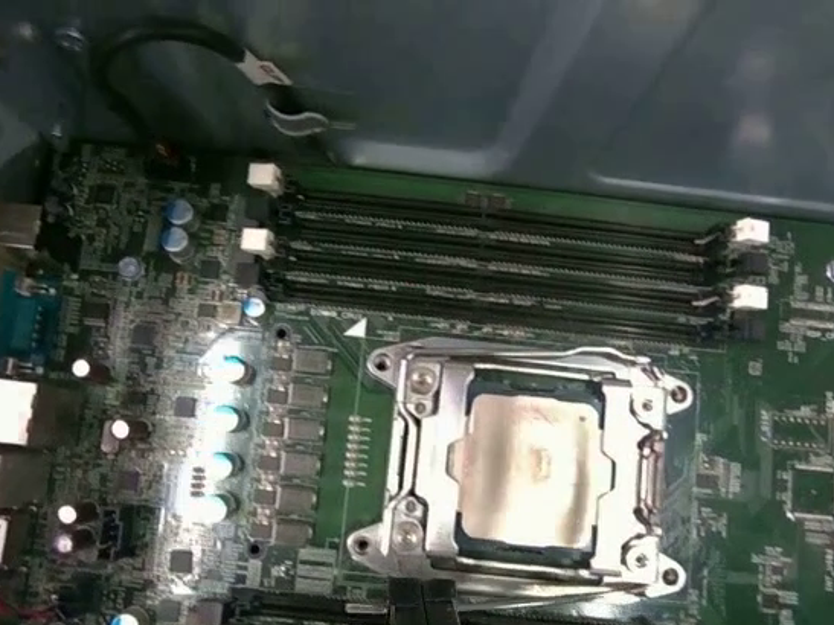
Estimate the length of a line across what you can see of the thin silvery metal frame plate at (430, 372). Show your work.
Physical size ≈ 8.2 cm
Opposite edges: (389, 461), (661, 478)
Apparent size = √((661 − 389)² + (478 − 461)²) = 273 px
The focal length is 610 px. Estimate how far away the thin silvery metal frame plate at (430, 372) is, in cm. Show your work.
Depth = focal length × physical size / apparent size = 610 × 8.2 / 273 = 18.3 cm
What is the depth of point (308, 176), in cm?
19.4
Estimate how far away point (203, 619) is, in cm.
16.1
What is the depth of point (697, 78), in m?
0.14
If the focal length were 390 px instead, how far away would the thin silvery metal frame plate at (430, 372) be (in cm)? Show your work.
Depth = focal length × physical size / apparent size = 390 × 8.2 / 273 = 11.7 cm
